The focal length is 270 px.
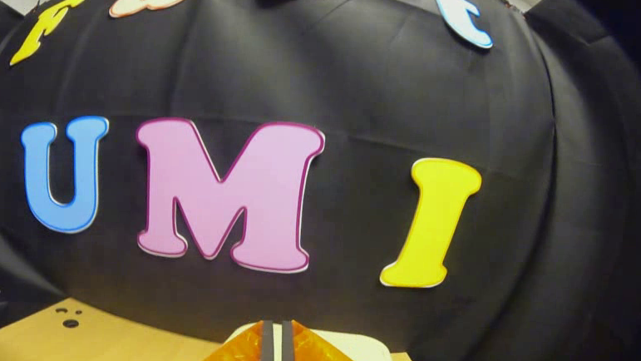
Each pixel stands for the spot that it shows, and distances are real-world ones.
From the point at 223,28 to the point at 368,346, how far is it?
2.156 ft

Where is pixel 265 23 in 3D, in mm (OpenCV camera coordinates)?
(-89, -355, 431)

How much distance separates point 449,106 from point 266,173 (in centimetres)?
37.6

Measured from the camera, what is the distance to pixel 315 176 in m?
0.450

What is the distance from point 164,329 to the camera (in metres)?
0.530

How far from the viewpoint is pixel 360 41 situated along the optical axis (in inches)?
17.44

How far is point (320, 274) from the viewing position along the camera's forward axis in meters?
0.477

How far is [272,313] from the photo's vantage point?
1.624ft

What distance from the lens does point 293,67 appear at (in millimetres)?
438

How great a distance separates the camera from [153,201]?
0.425 m

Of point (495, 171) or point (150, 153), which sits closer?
point (150, 153)

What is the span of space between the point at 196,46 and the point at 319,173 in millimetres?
371

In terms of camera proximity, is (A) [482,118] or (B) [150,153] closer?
(B) [150,153]

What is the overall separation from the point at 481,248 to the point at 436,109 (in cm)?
34.0

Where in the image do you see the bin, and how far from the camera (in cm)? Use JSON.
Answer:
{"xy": [360, 348], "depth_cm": 27.8}

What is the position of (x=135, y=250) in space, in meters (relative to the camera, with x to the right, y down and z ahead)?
(-0.385, 0.159, 0.440)

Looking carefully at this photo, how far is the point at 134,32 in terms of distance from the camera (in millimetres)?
392
